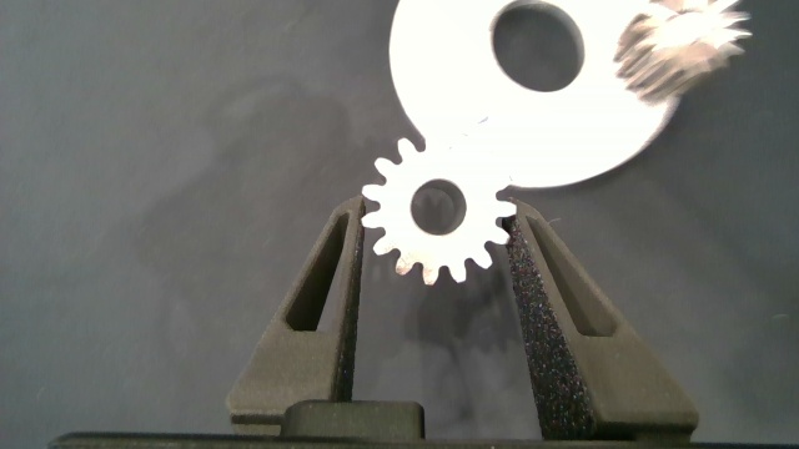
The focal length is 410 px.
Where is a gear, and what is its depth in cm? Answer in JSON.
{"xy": [462, 168], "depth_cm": 10.9}
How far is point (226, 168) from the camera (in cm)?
20.3
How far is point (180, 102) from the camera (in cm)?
20.7
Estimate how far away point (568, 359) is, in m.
0.074
